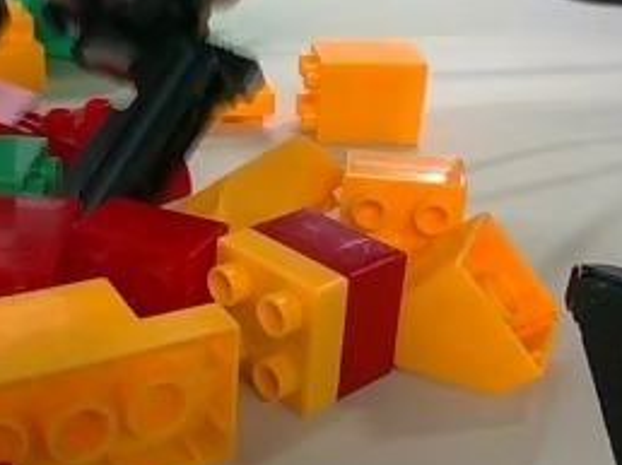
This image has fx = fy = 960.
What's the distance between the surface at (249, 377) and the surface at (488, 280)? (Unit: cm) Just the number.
6.1
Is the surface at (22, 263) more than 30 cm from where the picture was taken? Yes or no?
No.
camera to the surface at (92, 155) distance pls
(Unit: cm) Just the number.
23.8
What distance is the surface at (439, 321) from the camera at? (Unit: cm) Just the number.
22.3
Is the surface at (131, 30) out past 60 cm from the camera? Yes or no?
No.
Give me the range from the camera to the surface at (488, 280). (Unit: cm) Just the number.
23.1
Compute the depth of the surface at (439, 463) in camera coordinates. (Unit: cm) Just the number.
20.6
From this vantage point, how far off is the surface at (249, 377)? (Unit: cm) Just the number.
21.5
